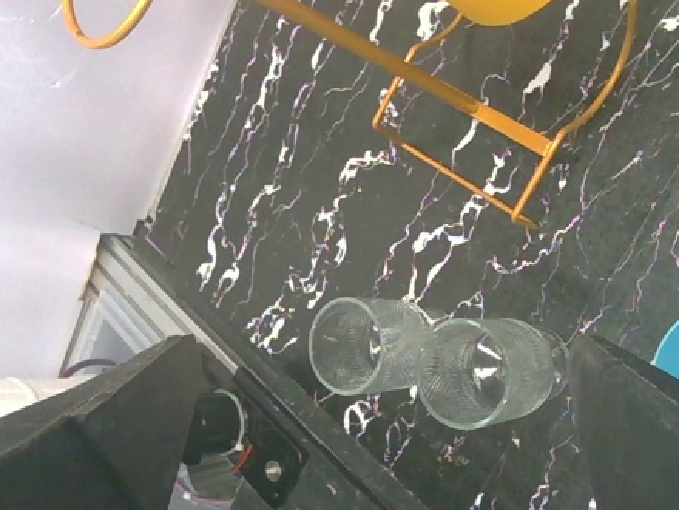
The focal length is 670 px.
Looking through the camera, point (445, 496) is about 53.5 centimeters away.
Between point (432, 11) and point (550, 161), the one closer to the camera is point (550, 161).
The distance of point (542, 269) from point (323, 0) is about 35.3 centimeters.
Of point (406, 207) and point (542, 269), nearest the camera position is point (542, 269).
